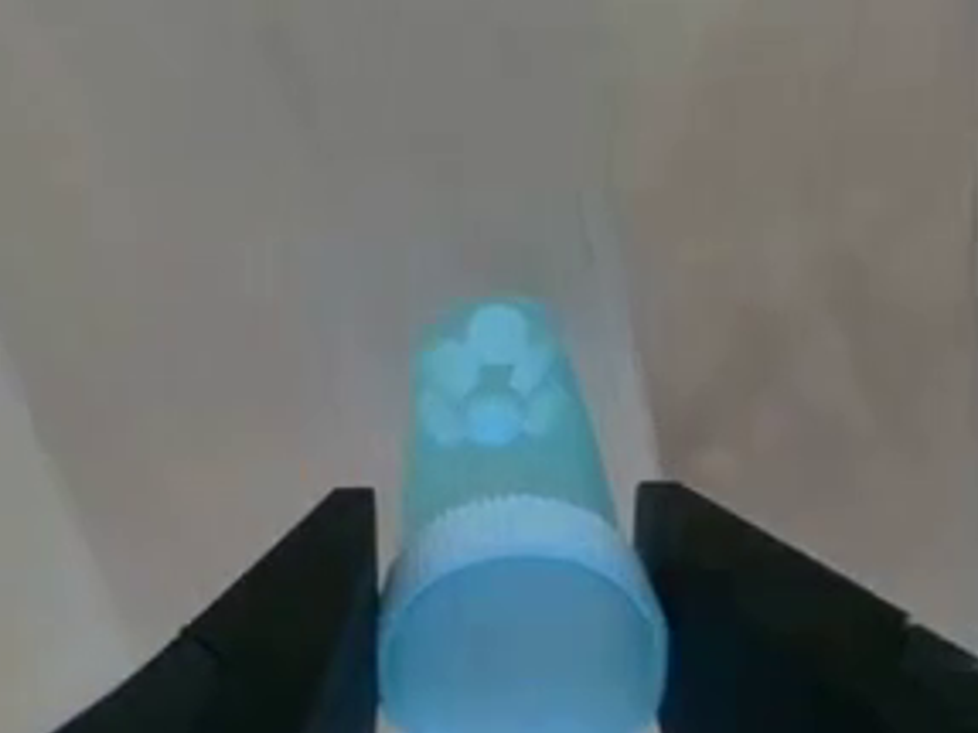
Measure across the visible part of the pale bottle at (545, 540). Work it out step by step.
Actual size ≈ 2.0 cm
Edge pixels: (400, 540), (628, 540)
Size in pixels = 628 − 400 = 228 px
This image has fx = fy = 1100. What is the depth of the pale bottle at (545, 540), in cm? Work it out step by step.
Depth = focal length × actual size / size in pixels = 1100 × 2.0 / 228 = 9.6 cm
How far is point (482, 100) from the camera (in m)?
0.146
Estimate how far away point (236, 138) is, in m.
0.150
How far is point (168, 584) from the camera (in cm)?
18.3
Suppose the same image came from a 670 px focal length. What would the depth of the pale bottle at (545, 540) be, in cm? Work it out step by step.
Depth = focal length × actual size / size in pixels = 670 × 2.0 / 228 = 5.9 cm
